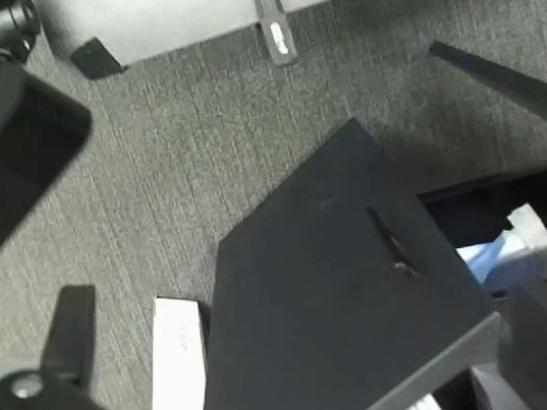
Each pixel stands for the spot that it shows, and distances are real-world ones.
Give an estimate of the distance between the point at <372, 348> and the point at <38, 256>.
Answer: Measured point to point, the point at <372, 348> and the point at <38, 256> are 96.2cm apart.
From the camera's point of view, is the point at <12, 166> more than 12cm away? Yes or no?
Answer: yes
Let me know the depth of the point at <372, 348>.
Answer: Relative to the camera, the point at <372, 348> sits at a depth of 63.4cm.
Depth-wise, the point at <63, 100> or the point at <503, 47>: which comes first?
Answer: Measured from the camera, the closer of the point at <63, 100> and the point at <503, 47> is the point at <63, 100>.
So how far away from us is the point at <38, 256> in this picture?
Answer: Along the camera's viewing axis, the point at <38, 256> is 142.7cm out.
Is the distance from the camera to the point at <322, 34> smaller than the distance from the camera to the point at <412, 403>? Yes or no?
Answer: no
